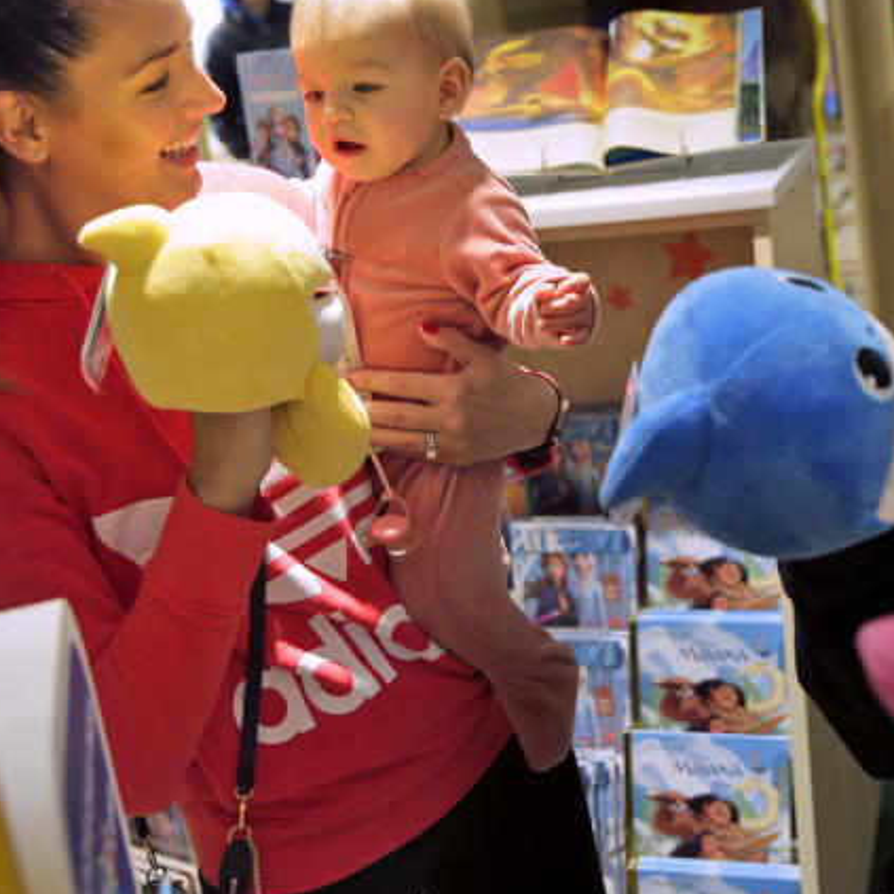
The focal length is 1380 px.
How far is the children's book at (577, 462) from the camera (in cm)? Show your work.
Edge pixels: (577, 407), (576, 517)
Real span ≈ 16.0 cm
Span in pixels = sqrt((577 - 576)^2 + (517 - 407)^2) = 110 px
Depth = focal length * real span / span in pixels = 1380 * 16.0 / 110 = 200.7 cm
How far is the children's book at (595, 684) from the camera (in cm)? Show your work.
Edge pixels: (593, 629), (597, 750)
Real span ≈ 17.0 cm
Span in pixels = sqrt((597 - 593)^2 + (750 - 629)^2) = 121 px
Depth = focal length * real span / span in pixels = 1380 * 17.0 / 121 = 193.9 cm
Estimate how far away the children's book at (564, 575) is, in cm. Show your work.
Edge pixels: (511, 575), (636, 575)
Real span ≈ 17.8 cm
Span in pixels = 636 - 511 = 125 px
Depth = focal length * real span / span in pixels = 1380 * 17.8 / 125 = 196.5 cm
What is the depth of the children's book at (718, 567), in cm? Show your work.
Edge pixels: (642, 567), (777, 567)
Real span ≈ 19.0 cm
Span in pixels = 777 - 642 = 135 px
Depth = focal length * real span / span in pixels = 1380 * 19.0 / 135 = 194.2 cm
